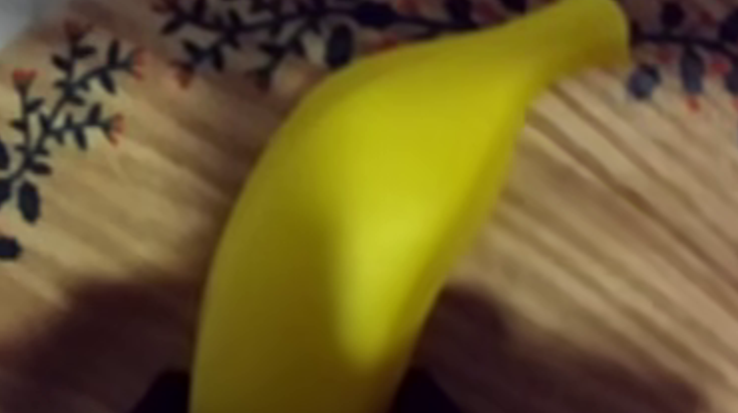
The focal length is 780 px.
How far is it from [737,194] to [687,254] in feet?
0.047

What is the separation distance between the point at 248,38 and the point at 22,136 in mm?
45

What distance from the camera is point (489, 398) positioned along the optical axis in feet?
0.450

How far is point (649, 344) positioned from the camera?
13.5 centimetres

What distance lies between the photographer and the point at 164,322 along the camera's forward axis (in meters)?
0.135

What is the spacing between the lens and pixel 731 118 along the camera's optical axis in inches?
4.96

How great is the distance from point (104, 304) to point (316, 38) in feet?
0.199

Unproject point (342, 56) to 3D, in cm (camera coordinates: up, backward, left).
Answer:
(2.5, -12.8, 0.4)

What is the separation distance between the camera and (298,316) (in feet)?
0.363

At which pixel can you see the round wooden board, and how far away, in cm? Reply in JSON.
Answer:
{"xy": [667, 232], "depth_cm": 13.1}

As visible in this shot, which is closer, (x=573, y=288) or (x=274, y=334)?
(x=274, y=334)

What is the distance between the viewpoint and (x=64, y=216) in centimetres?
13.2

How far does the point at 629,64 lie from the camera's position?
126 mm

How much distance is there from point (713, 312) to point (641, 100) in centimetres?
4.1

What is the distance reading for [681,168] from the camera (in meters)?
0.129

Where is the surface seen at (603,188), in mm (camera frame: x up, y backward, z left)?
(3, -130, -41)

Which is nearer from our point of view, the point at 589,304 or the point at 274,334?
the point at 274,334
